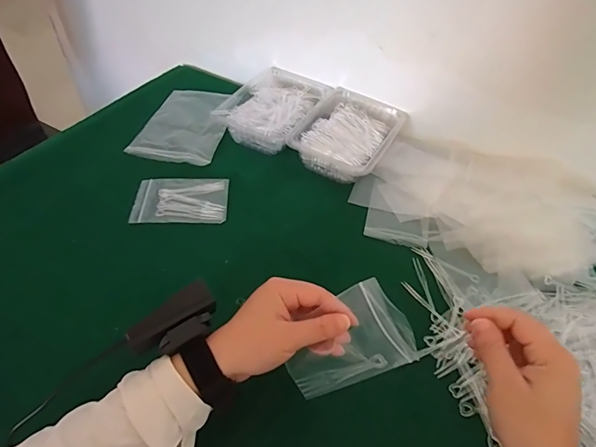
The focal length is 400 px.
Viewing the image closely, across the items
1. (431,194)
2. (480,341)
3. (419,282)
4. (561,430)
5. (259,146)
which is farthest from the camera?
(259,146)

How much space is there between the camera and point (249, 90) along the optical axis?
0.637m

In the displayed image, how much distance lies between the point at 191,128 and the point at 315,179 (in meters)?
0.225

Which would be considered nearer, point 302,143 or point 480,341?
point 480,341

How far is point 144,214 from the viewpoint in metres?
0.514

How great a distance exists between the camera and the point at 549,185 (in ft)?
1.671

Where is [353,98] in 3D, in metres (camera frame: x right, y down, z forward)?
(0.091, -0.205, 0.649)

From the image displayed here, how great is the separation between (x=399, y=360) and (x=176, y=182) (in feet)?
1.245

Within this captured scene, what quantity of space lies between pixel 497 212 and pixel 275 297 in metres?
0.327

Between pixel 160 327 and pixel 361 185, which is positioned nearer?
pixel 160 327

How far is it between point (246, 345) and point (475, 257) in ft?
1.019

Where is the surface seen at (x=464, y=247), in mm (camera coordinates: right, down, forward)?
(205, 29, 496)

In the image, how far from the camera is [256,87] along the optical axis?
2.107 ft

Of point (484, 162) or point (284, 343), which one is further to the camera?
point (484, 162)

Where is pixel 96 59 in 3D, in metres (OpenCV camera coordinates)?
(-0.491, -0.399, 0.961)

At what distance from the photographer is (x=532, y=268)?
0.460m

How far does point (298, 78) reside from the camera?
676 mm

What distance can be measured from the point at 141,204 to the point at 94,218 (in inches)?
2.30

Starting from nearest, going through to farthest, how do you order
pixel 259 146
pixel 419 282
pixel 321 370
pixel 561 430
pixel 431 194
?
pixel 561 430 → pixel 321 370 → pixel 419 282 → pixel 431 194 → pixel 259 146

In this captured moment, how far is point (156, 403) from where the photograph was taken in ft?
0.979

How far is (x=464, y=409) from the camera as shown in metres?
0.384

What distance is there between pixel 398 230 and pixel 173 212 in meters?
0.293

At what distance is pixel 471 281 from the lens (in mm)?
478
